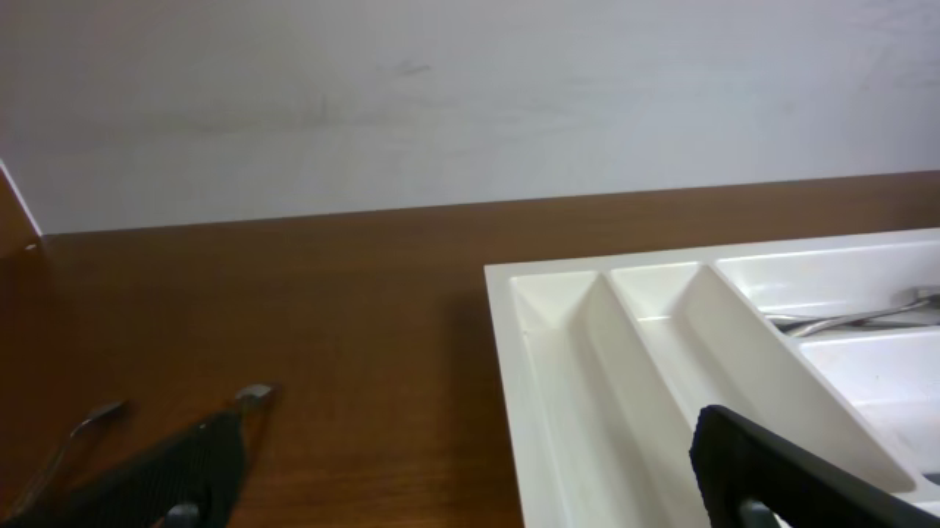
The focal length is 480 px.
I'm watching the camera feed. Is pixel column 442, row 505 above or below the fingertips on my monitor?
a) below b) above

a

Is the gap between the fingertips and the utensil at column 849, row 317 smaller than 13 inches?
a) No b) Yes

a

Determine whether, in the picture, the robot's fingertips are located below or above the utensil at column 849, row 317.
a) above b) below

b

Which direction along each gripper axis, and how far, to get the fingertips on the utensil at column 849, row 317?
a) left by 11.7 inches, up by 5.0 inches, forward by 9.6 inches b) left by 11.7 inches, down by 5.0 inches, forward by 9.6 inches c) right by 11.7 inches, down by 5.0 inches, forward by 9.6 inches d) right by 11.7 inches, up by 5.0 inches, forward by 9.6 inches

c

